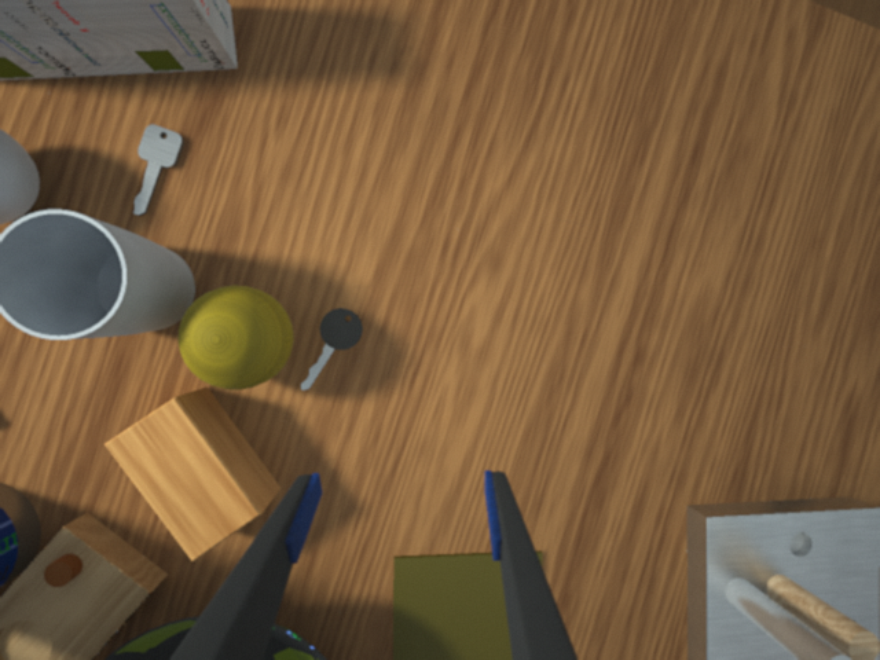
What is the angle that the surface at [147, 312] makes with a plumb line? 2 deg
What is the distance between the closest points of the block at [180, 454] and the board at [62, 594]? 4.2 centimeters
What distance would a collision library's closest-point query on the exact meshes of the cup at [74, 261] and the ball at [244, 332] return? 1.2 centimeters
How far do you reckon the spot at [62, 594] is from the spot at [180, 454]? 11.2 centimeters
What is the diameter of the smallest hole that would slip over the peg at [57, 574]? 1.4 centimeters
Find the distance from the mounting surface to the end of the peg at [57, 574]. 0.8 centimeters
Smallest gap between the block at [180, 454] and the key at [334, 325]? 4.5 centimeters
